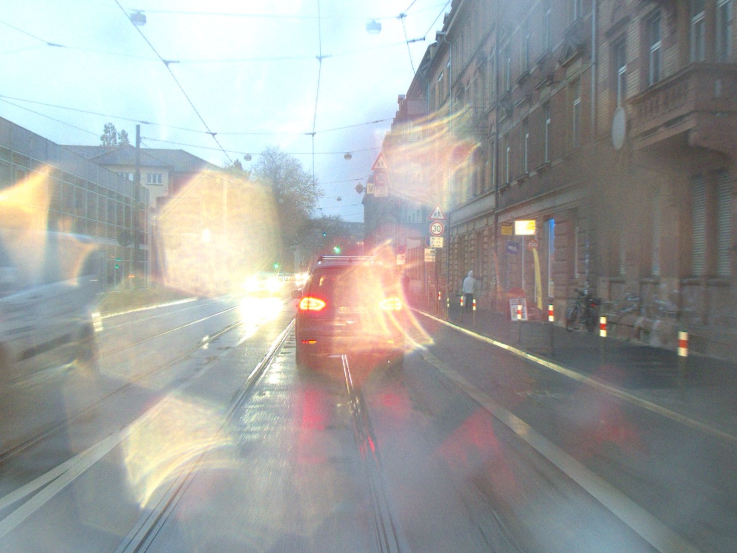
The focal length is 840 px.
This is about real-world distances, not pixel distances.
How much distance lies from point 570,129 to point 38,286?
18.5 meters

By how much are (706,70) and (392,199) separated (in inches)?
850

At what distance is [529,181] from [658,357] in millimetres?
19679

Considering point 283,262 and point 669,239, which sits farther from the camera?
point 669,239

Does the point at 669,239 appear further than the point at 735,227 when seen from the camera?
Yes

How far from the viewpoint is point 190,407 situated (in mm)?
9535

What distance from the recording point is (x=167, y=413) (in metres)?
9.17

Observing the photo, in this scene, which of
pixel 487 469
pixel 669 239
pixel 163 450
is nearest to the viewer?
pixel 487 469

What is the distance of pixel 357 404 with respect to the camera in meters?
13.1

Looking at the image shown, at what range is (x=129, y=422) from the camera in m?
8.65

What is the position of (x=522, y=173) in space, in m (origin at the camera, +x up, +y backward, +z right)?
(3.61, -31.04, 5.65)

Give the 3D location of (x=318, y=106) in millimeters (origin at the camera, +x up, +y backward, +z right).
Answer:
(6661, -34786, -2054)

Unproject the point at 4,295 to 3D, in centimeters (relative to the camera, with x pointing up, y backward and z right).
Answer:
(-19, -926, -401)

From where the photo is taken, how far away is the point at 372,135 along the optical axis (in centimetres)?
3511

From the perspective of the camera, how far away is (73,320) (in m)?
11.3

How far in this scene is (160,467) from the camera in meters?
6.71

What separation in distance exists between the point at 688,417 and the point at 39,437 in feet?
25.5

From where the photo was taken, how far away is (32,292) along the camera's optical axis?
9665 millimetres

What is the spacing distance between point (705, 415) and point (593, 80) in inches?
587

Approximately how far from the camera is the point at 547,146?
28.1 metres

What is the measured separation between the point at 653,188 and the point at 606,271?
3.20 meters

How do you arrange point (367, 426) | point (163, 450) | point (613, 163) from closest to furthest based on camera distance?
point (163, 450), point (367, 426), point (613, 163)

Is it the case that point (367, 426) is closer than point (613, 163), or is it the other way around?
point (367, 426)
